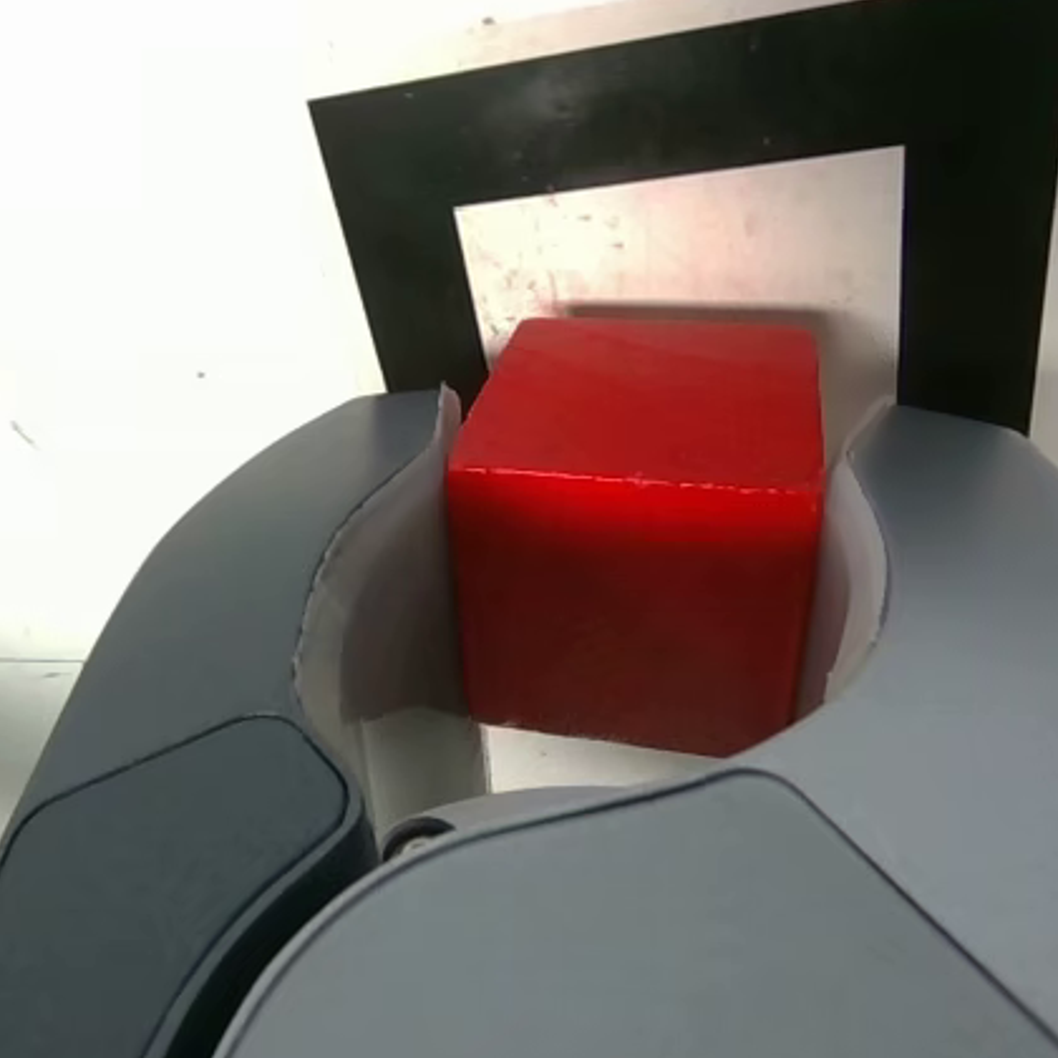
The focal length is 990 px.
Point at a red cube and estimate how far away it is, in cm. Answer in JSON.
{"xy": [641, 515], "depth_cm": 10.6}
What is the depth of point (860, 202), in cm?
13.1
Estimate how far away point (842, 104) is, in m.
0.125
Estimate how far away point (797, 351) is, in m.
0.127
